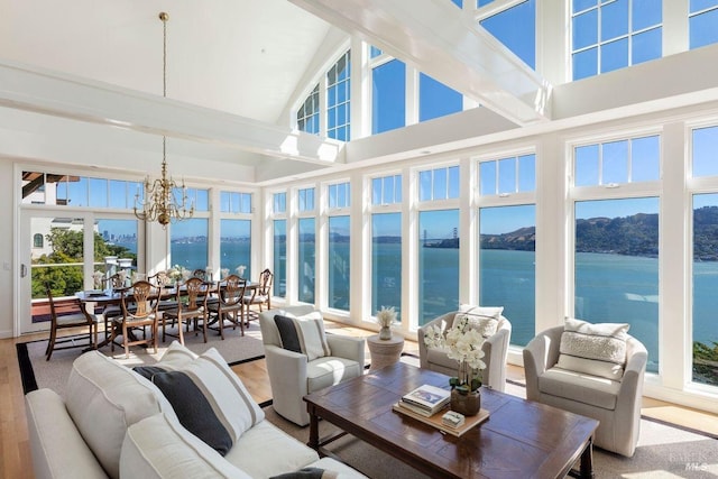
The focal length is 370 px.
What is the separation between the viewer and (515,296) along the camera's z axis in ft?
16.4

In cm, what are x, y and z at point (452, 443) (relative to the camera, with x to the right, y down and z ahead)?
(52, 114, 209)

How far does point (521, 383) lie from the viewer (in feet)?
13.6

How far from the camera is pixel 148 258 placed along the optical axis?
7.50m

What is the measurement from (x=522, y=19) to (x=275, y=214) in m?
6.31

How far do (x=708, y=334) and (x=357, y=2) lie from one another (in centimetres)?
446

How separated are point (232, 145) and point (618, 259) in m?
4.79

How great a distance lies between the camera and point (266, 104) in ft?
26.1

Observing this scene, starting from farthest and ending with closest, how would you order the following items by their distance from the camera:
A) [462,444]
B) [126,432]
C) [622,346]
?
[622,346]
[462,444]
[126,432]

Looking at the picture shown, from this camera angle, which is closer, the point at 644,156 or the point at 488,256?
the point at 644,156

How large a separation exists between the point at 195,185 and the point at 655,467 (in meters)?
8.44

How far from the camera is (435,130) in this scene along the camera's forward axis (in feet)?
16.5

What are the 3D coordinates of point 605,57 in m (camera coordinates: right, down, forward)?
(2.66, -1.96, 4.04)

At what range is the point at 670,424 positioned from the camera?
127 inches

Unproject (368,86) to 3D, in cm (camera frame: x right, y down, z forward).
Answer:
(16, -262, 645)

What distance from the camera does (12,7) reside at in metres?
4.55

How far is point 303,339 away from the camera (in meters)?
3.51

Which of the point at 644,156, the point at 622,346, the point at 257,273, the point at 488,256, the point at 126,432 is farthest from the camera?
the point at 257,273

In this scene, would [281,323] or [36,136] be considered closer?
[281,323]

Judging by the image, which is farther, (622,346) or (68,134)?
(68,134)

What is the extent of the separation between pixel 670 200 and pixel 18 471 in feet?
19.4

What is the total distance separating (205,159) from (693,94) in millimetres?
7598

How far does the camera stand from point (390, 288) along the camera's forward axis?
21.5 ft
